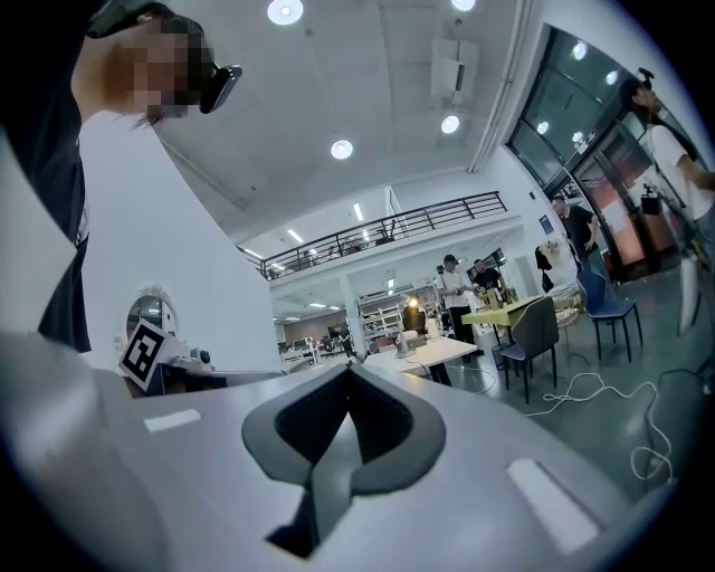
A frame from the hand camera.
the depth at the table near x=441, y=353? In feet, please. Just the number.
2.9
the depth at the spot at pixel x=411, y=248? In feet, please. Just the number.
13.2
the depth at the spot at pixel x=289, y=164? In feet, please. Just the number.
14.1
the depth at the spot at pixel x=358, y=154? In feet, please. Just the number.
14.7
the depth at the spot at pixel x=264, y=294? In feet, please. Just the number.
8.1
